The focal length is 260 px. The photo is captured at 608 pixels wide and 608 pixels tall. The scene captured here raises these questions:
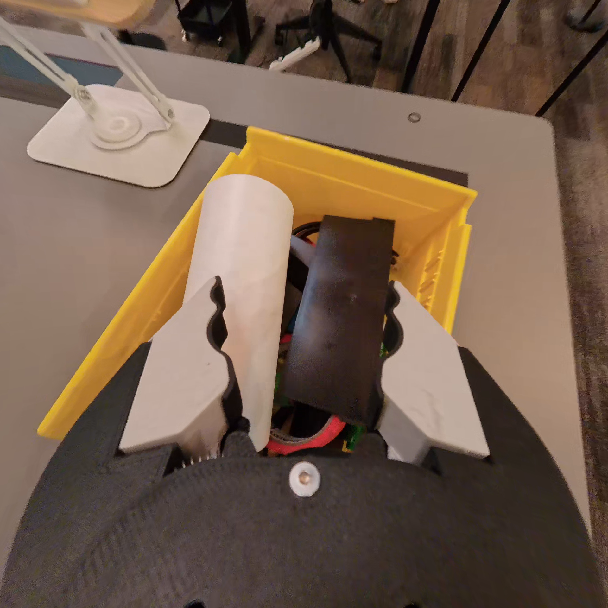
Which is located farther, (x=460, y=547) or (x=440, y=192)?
(x=440, y=192)

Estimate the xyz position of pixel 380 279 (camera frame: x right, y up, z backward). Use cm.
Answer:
(6.5, 2.1, -21.8)

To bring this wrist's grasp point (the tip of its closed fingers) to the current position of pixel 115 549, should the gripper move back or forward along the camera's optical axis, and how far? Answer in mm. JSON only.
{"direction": "back", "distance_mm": 112}

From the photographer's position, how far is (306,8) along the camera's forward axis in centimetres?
178.9

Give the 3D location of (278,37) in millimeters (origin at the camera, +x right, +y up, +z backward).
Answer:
(-158, 1670, -1601)

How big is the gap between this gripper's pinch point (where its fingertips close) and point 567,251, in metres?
1.531

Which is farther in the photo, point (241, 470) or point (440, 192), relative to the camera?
point (440, 192)

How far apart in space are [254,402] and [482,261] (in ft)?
1.008

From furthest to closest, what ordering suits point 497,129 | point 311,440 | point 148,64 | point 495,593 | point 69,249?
point 148,64
point 497,129
point 69,249
point 311,440
point 495,593

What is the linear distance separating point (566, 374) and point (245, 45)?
2224 millimetres

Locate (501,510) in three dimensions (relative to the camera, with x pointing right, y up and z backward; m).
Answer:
(0.038, -0.040, -0.049)

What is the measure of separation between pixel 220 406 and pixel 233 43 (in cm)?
235.1

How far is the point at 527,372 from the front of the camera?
10.24 inches

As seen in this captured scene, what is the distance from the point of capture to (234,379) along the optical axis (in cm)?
7.5

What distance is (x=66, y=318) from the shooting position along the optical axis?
27.9cm

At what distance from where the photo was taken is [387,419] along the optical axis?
0.229 ft

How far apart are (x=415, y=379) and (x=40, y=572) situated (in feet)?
0.280

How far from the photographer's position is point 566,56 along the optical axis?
1.618m

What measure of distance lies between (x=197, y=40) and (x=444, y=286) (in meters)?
2.364

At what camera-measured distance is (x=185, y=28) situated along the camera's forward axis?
5.257ft

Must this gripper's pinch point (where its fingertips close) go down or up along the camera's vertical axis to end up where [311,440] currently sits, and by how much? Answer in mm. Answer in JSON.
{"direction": "down", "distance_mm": 120}

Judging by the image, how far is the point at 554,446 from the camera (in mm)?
236

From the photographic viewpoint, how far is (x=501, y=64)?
62.43 inches

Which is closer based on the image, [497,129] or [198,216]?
[198,216]

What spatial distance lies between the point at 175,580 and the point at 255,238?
160mm

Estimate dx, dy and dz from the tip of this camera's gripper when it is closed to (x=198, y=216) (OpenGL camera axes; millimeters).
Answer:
(-88, 57, -58)

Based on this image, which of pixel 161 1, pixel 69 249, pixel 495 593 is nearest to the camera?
pixel 495 593
